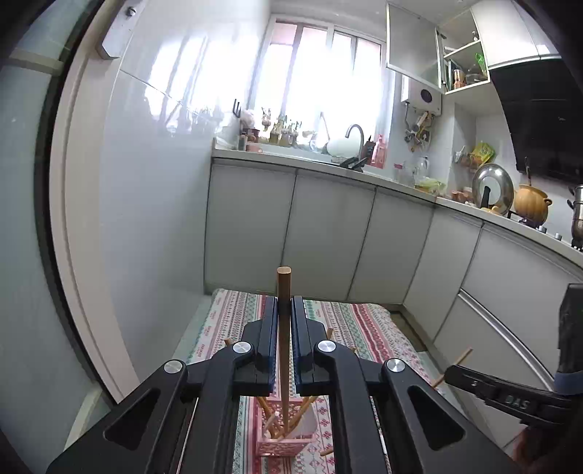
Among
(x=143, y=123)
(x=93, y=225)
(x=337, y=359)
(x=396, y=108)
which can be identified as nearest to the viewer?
(x=337, y=359)

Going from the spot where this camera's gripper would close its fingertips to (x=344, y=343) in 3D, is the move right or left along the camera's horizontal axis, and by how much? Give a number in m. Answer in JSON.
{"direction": "right", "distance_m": 0.164}

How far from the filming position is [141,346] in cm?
49.4

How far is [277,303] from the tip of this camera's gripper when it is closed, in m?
0.015

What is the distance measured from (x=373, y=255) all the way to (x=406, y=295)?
0.399m

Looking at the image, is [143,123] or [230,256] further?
[230,256]

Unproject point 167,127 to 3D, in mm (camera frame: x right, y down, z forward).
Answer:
(-321, -324, 484)

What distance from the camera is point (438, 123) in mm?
1276

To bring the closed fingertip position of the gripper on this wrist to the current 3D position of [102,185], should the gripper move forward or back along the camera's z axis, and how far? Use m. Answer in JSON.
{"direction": "forward", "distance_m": 0.170}

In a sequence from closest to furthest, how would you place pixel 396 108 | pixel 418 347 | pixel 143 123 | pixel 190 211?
1. pixel 143 123
2. pixel 190 211
3. pixel 418 347
4. pixel 396 108

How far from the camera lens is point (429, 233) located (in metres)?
1.098

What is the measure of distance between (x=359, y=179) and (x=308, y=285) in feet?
1.988

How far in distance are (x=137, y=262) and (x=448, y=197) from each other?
1.782m

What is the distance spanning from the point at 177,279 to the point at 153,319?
0.702 ft

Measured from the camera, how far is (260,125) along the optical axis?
4.739ft

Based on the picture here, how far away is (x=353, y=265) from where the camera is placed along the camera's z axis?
115.6cm

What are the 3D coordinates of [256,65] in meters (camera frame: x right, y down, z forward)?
(-0.225, -1.433, 1.336)

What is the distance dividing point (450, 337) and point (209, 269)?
1.280 m

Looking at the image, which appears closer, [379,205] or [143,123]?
[143,123]

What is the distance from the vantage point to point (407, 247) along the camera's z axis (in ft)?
3.715

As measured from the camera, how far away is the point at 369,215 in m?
1.068

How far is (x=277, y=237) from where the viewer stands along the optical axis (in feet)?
3.574

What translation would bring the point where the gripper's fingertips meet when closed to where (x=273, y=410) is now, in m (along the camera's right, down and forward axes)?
(-0.018, 0.212, 0.143)

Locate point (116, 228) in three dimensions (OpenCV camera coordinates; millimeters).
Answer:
(-352, -39, 371)

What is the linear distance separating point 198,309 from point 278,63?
1.873m

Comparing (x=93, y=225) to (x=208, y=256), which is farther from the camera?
(x=208, y=256)

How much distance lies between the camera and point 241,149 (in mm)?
1273
